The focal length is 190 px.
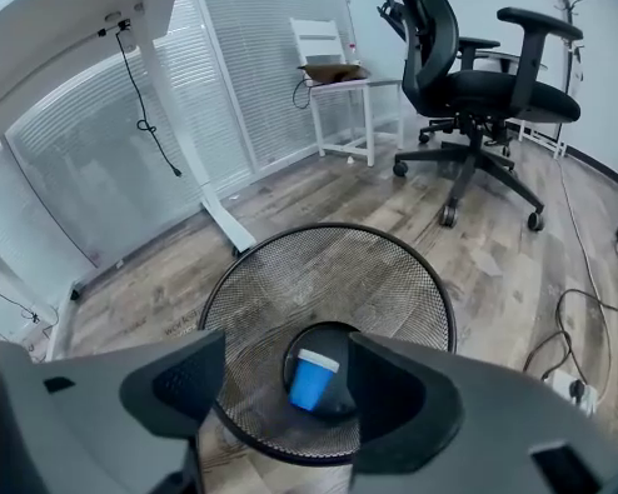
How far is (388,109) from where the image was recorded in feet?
5.09

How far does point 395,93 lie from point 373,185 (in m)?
1.57

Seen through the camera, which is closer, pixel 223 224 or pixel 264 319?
pixel 264 319

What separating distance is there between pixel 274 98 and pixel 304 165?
1.438 ft

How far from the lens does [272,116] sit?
94.3 cm

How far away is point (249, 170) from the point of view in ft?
3.34

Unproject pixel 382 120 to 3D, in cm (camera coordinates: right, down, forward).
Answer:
(72.8, -118.6, 156.4)

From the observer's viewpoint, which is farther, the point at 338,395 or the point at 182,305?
the point at 182,305

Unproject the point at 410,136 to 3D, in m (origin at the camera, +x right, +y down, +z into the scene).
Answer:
(0.780, -0.803, 1.222)

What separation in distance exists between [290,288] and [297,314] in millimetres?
75

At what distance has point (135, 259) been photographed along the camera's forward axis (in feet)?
2.24

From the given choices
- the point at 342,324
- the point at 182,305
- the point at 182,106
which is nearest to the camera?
the point at 342,324

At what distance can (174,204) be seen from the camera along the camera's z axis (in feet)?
2.68

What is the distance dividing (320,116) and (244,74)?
23.44 inches

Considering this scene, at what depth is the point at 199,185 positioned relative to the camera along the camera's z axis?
1.944 feet

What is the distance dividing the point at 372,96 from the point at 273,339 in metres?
1.87

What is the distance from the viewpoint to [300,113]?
104.4 centimetres

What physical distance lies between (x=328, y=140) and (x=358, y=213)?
2.981 feet

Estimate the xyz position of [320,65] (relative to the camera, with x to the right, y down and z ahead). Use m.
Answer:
(0.083, -0.846, 0.678)

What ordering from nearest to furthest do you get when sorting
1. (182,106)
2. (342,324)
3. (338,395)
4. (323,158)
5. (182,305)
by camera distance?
1. (338,395)
2. (342,324)
3. (182,305)
4. (182,106)
5. (323,158)

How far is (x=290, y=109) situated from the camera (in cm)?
98.9

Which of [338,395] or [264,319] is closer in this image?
[338,395]

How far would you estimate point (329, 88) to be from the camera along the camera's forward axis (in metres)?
0.77
